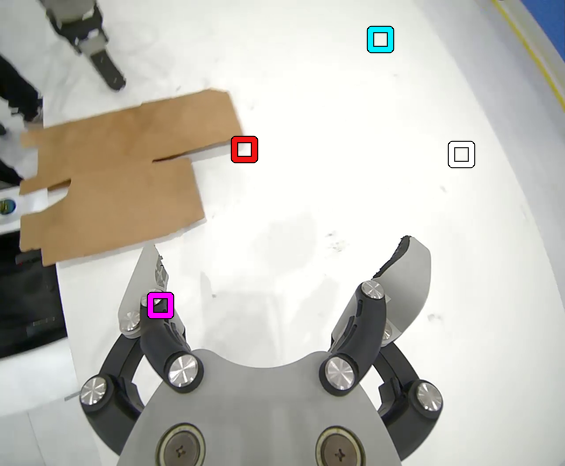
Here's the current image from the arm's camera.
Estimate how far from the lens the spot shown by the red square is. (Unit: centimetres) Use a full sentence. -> The spot shown by the red square sits 24.4 cm from the camera.
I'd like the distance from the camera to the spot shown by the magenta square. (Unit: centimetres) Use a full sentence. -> Along the camera's viewing axis, the spot shown by the magenta square is 8.5 cm out.
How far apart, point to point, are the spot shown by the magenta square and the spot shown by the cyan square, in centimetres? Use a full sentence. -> Measured point to point, the spot shown by the magenta square and the spot shown by the cyan square are 44.5 cm apart.
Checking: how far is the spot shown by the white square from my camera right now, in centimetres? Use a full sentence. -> The distance between the lens and the spot shown by the white square is 26.8 cm.
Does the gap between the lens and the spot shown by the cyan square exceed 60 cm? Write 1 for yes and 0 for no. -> 0
